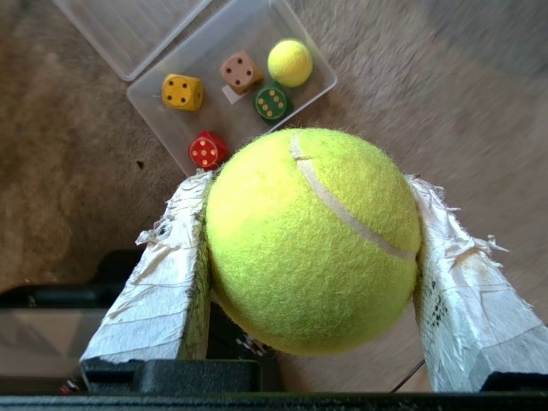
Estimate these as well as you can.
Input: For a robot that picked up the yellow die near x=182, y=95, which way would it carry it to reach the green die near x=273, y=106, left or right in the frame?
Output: Right.
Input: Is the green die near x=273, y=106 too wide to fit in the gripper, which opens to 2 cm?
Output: Yes.
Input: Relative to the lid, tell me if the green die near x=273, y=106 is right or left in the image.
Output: Right.
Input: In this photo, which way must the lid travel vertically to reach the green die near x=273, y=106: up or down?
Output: Down.
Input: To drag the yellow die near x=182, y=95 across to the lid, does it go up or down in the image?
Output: Up.
